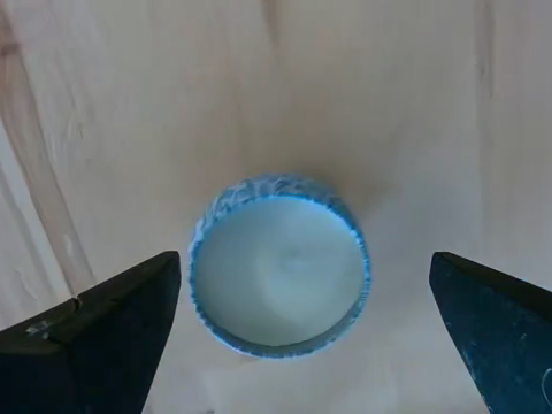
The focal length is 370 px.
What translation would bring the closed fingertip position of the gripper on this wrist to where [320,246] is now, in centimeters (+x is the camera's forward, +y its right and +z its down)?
(1.4, 0.6, -0.7)

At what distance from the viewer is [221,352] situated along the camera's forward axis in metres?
0.17

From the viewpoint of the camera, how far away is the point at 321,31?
5.32 inches

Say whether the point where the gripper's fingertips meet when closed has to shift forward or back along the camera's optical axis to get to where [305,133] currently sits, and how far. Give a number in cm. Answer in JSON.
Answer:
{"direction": "forward", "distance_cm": 3.5}

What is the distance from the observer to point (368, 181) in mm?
151

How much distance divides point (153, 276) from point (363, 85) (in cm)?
10.3

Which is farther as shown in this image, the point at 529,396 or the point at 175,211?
the point at 175,211

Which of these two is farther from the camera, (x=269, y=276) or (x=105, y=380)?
(x=269, y=276)

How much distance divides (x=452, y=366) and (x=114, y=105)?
0.616 ft

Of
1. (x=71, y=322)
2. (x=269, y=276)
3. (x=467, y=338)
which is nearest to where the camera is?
(x=71, y=322)

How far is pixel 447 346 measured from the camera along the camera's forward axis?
17.3cm

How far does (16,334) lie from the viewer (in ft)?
0.20

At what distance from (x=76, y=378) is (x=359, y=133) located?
12.2cm

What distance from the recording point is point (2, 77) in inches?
5.22

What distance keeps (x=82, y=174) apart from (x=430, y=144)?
0.450 feet

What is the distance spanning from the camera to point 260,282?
127 millimetres

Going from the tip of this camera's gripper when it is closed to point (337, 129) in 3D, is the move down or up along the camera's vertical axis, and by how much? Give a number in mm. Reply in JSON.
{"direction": "up", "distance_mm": 50}

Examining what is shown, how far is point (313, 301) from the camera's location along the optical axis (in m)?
0.13

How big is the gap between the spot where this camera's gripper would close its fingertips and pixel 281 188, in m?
0.03

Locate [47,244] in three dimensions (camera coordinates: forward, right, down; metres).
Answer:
(0.150, -0.093, 0.015)

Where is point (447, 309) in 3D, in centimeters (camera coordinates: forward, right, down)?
(9.8, 4.5, 2.7)

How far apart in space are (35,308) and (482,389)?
16.7cm

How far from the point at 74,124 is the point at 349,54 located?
0.11m

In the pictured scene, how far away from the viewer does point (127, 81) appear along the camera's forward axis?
13.5cm

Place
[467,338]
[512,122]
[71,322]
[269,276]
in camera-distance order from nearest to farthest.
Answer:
[71,322] < [467,338] < [269,276] < [512,122]

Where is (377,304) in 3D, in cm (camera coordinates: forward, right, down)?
(16.6, 4.5, 4.3)

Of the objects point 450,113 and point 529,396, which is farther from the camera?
point 450,113
